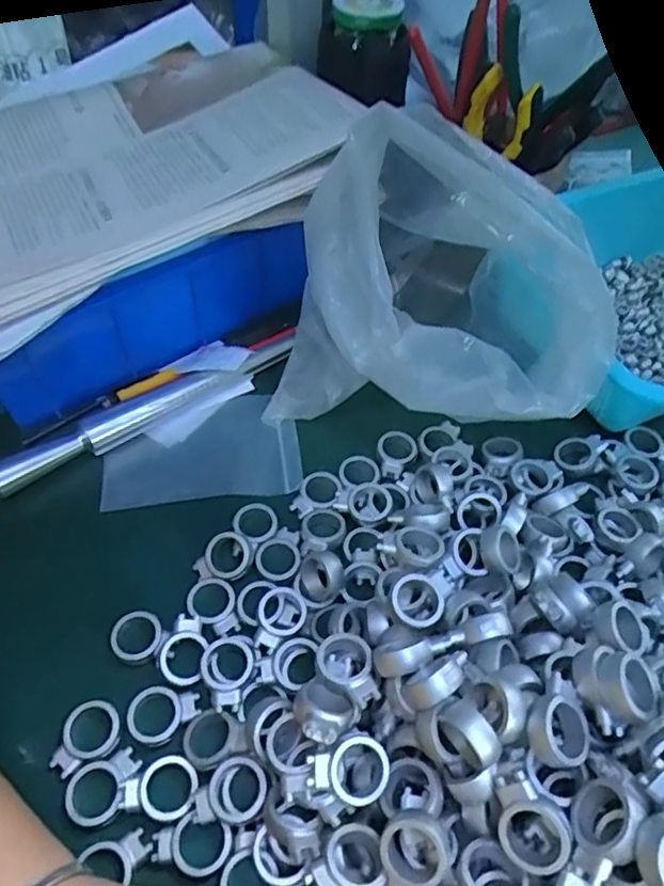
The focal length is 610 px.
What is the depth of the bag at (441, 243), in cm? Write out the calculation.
Endpoints: (299, 318), (616, 318)
Physical span ≈ 18.2 cm
Apparent span = 616 − 299 = 317 px
Depth = focal length × physical span / apparent span = 610 × 18.2 / 317 = 35.0 cm
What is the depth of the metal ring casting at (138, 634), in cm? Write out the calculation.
Endpoints: (109, 635), (167, 635)
Physical span ≈ 3.0 cm
Apparent span = 167 − 109 = 58 px
Depth = focal length × physical span / apparent span = 610 × 3.0 / 58 = 31.6 cm
